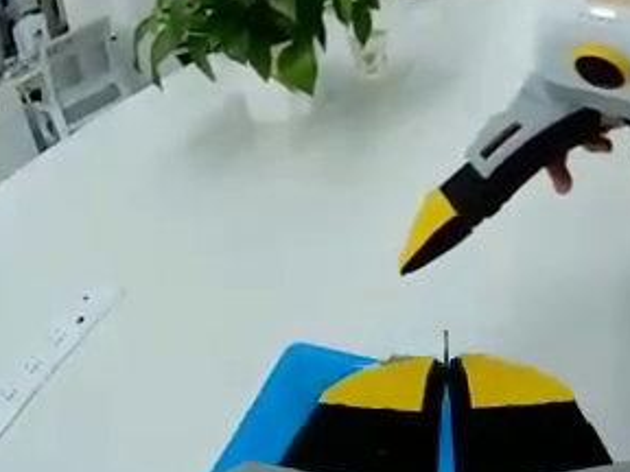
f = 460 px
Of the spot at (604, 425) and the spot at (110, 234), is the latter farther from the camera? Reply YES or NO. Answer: YES
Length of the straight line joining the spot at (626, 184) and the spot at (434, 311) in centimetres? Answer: approx. 25.3cm
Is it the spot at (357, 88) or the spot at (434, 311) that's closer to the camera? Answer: the spot at (434, 311)
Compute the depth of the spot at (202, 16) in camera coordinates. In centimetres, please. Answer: approx. 60.6cm
